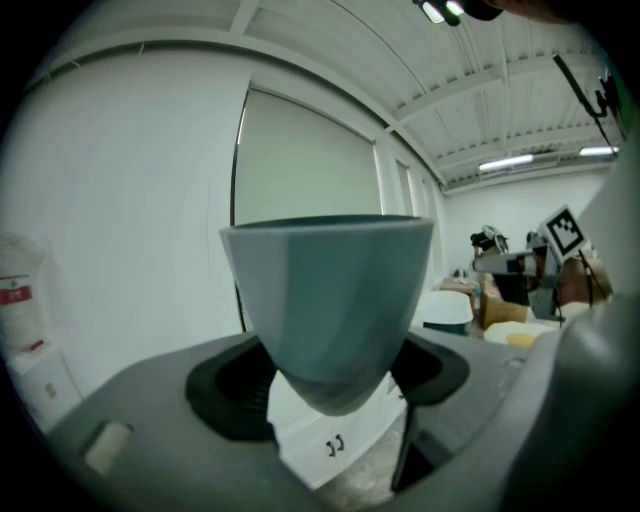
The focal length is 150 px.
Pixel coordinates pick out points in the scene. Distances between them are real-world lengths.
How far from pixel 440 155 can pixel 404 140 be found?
1239 millimetres

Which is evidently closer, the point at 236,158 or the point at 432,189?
the point at 236,158

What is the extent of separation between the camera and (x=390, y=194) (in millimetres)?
1753

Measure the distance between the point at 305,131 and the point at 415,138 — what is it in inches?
89.91

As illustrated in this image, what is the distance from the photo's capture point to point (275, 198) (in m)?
0.971

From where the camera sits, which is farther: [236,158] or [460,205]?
[460,205]

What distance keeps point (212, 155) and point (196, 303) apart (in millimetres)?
796

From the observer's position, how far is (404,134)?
1797mm

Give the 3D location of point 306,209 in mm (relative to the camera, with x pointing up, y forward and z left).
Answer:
(342, 1117, 128)

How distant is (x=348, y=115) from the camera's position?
138.3cm

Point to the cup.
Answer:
(327, 300)

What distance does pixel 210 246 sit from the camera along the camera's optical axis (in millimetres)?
636

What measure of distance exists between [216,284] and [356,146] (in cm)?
200.1

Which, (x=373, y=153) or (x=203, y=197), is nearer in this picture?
(x=203, y=197)

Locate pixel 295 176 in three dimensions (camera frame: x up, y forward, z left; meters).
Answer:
(0.600, 1.076, 0.214)

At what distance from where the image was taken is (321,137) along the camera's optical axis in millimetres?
1272

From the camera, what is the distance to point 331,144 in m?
1.347

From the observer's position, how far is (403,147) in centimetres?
213.4
